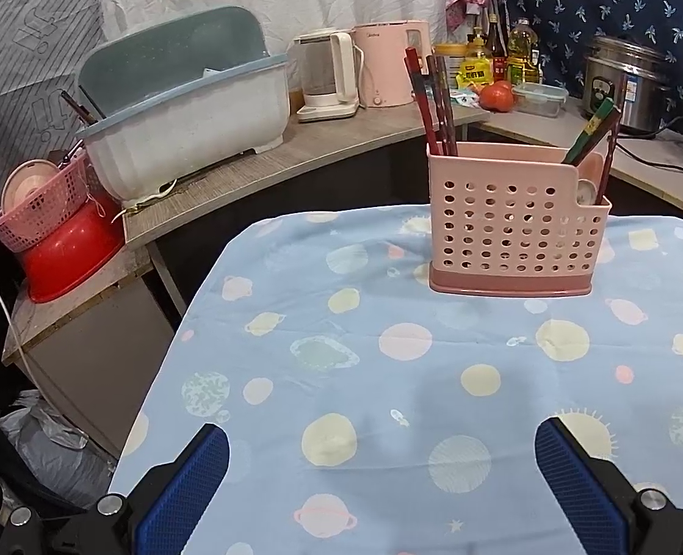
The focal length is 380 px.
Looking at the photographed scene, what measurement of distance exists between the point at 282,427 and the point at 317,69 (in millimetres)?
821

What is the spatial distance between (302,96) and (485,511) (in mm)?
995

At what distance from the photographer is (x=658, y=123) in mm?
685

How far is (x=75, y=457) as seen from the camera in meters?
0.60

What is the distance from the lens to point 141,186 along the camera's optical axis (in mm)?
582

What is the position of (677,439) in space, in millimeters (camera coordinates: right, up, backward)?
(277, -128, -195)

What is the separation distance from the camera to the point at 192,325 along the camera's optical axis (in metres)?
0.42

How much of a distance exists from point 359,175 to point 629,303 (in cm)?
91.1

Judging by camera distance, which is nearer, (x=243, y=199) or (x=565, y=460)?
(x=565, y=460)

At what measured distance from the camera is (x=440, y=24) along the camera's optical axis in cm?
103.3

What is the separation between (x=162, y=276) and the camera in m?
0.61

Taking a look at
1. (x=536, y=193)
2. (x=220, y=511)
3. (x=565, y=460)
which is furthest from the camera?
(x=536, y=193)

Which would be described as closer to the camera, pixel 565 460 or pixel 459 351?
pixel 565 460

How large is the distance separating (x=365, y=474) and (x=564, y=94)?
1.03 meters

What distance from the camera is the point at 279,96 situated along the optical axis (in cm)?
64.3

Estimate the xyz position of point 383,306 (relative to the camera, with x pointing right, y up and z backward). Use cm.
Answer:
(4.3, -3.0, -38.1)

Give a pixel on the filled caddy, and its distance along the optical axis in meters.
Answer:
[516,225], 0.322 meters

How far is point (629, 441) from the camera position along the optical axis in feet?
0.70
